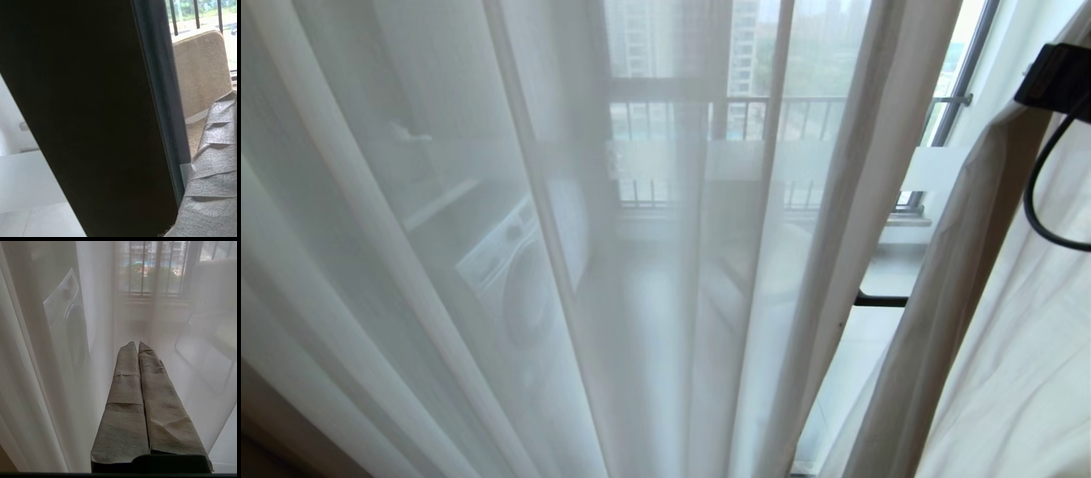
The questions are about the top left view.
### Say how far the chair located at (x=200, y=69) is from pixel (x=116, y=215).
1260 mm

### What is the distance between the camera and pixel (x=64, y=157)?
291 mm

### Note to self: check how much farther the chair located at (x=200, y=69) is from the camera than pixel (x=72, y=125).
1216 mm

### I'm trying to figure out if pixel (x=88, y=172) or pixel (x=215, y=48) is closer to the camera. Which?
Pixel (x=88, y=172)

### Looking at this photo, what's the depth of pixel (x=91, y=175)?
297 mm

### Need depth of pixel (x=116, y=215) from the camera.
316 mm

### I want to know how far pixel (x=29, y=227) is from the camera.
1795 mm

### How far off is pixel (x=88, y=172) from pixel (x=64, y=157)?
22 mm

